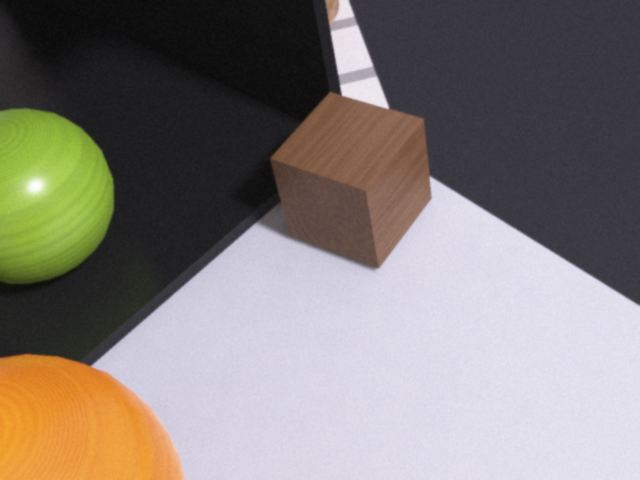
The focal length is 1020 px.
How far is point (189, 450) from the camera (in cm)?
31.6
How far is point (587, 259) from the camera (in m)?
1.195
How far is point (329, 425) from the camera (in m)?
0.314
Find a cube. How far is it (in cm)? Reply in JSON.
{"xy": [353, 178], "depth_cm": 33.0}
